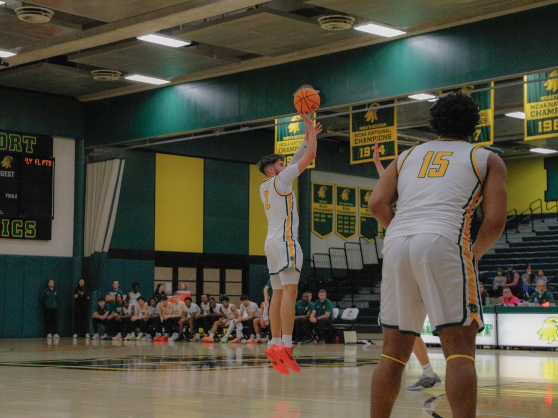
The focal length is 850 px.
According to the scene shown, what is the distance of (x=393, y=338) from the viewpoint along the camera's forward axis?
4.05 m

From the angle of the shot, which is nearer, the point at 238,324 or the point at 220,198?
the point at 238,324

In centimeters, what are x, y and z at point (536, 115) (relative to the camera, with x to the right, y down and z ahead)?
(495, -179, 1627)

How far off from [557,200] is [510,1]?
68.3 ft

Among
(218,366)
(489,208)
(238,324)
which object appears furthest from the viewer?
(238,324)

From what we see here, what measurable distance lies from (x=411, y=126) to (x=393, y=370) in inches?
914

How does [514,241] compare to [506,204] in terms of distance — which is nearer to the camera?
[506,204]

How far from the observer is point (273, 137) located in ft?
95.7

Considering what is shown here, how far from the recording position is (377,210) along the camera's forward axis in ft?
13.9

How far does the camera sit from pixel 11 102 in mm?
23334

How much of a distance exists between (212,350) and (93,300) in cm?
937

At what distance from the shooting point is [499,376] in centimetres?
935

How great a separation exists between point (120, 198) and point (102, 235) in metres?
1.74

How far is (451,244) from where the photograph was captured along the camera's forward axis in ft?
12.8

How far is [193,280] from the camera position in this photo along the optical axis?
89.5ft

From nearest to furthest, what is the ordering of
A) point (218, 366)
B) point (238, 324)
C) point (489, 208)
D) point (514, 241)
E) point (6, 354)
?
point (489, 208) < point (218, 366) < point (6, 354) < point (238, 324) < point (514, 241)

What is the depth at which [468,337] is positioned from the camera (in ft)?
12.6

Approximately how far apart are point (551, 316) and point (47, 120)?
1466 cm

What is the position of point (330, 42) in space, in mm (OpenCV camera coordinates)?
(1102, -3581, 18181)

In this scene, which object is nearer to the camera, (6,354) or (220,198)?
(6,354)

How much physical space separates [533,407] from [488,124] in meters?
11.8

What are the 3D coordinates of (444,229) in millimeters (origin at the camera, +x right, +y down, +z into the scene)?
(765, 95, 3908)

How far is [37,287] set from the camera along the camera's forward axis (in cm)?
2370
